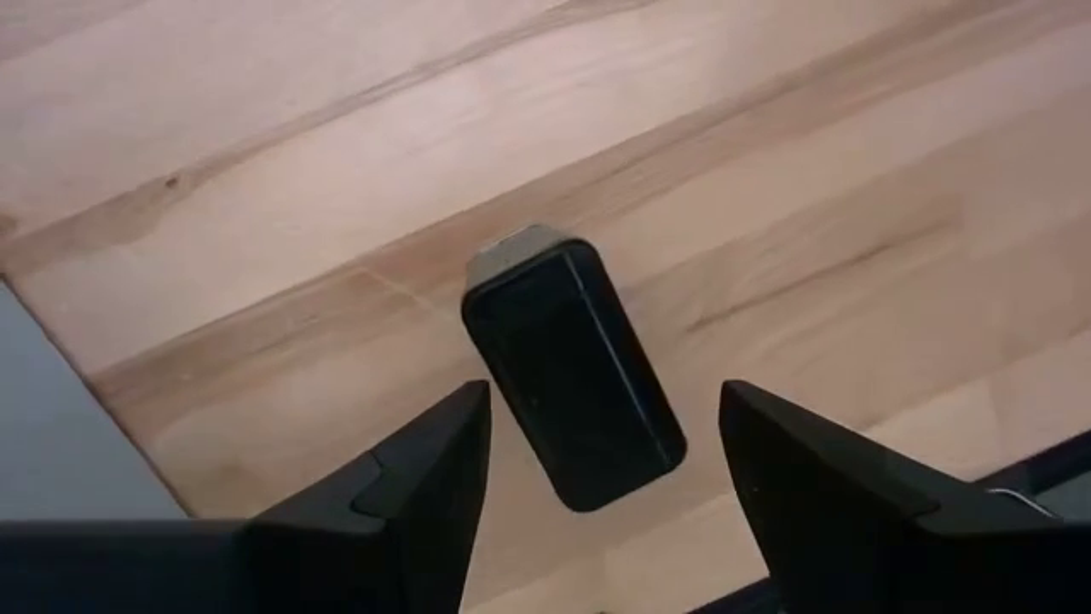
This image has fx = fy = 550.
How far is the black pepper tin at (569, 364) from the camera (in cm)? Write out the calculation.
True span ≈ 3.1 cm
Edge pixels: (505, 398), (634, 331)
Span in the image = √((634 − 505)² + (398 − 331)²) = 145 px
Distance = focal length × true span ÷ span in the image = 550 × 3.1 ÷ 145 = 11.8 cm
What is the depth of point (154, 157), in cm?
17.1
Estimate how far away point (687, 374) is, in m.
0.207
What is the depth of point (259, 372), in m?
0.188
